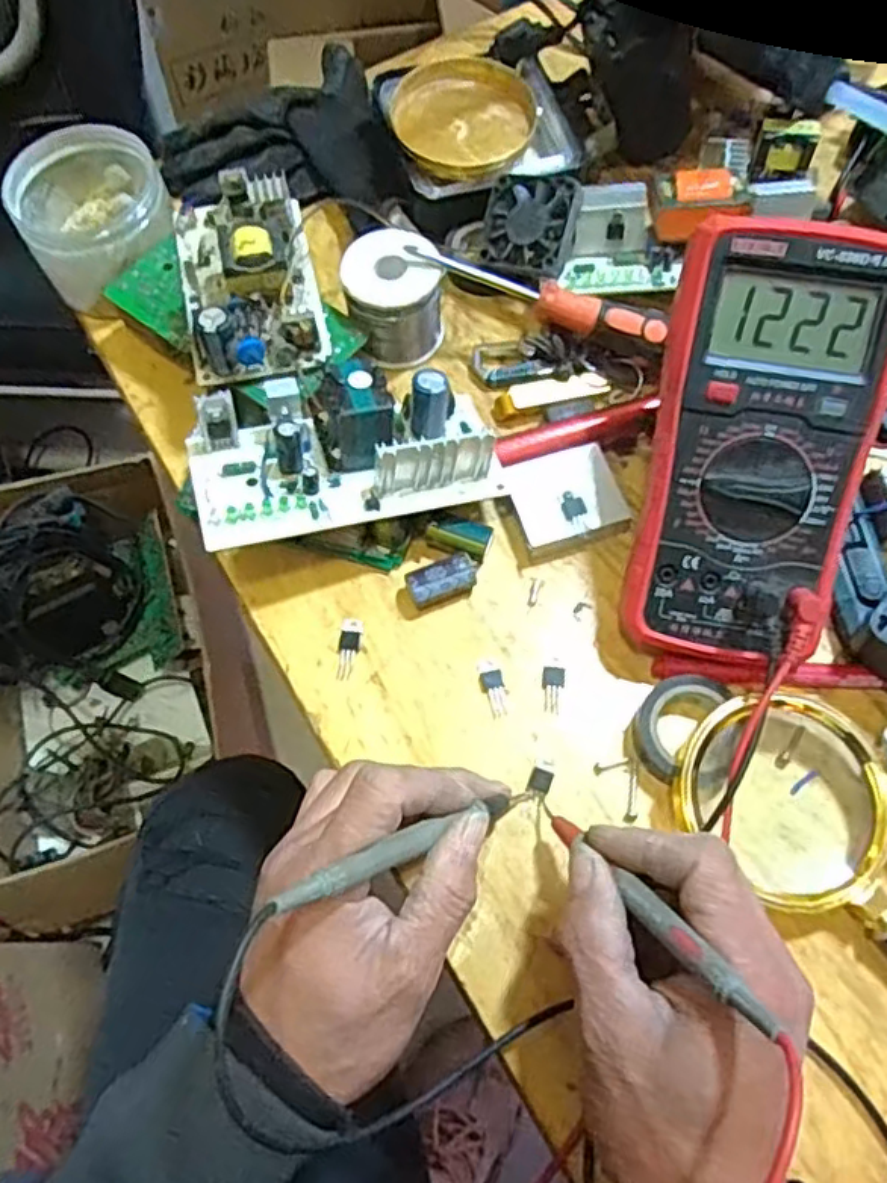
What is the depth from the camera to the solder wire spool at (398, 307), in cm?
46.0
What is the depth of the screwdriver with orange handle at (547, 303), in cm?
44.3
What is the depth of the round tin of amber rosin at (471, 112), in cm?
49.6
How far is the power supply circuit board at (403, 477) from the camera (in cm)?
40.3
